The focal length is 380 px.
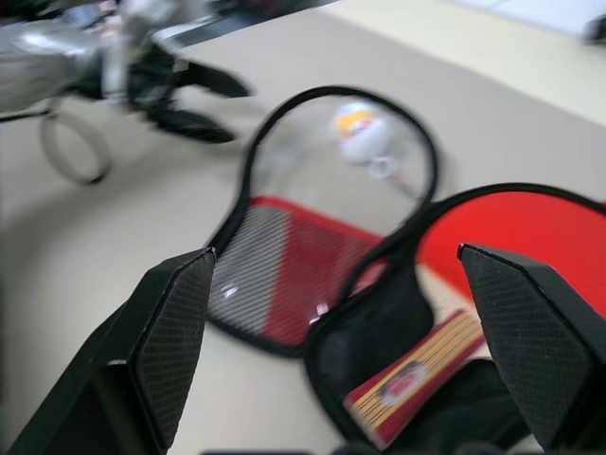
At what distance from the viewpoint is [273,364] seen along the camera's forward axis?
9.80 inches

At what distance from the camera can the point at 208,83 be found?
15.35 inches

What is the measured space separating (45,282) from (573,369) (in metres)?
0.357

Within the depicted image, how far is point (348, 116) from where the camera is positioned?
367mm

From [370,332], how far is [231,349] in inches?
3.76

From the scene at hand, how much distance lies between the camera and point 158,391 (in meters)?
0.067

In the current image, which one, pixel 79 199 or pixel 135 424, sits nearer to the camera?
pixel 135 424

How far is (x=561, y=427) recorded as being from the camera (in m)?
0.065

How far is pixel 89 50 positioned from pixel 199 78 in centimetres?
10.3

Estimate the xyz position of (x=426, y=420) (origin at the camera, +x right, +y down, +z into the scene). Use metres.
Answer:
(0.072, 0.108, 0.209)

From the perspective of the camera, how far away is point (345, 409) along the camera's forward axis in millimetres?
215

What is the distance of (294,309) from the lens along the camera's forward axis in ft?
0.882

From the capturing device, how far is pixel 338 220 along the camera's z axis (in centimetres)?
30.4

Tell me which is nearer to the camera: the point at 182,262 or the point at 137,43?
the point at 182,262

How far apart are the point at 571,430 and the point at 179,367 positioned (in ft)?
0.239

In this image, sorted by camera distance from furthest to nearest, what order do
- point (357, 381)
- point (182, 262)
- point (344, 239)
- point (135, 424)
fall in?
point (344, 239) → point (357, 381) → point (182, 262) → point (135, 424)

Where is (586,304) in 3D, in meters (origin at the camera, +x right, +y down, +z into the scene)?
(0.053, 0.014, 0.068)

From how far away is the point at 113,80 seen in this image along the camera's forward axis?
1.048 ft

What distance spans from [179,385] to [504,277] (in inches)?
2.92

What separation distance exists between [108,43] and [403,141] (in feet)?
0.953

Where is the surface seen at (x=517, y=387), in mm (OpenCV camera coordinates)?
(46, 34, 78)

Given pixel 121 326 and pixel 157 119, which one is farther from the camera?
pixel 157 119

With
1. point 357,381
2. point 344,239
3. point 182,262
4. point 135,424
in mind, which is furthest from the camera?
point 344,239
